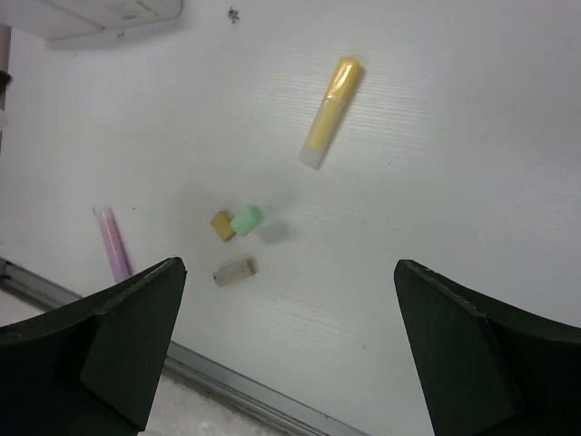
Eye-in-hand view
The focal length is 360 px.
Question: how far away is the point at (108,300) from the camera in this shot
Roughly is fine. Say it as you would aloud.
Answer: Four inches.

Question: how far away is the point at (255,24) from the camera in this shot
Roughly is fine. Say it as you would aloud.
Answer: Seventeen inches.

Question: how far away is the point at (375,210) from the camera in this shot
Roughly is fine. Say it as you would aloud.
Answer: Fifteen inches.

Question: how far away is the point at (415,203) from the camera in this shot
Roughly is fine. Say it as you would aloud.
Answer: Fourteen inches.

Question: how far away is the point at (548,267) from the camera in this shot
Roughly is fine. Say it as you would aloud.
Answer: Twelve inches.

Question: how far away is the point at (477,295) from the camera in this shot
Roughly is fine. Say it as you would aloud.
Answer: Four inches.

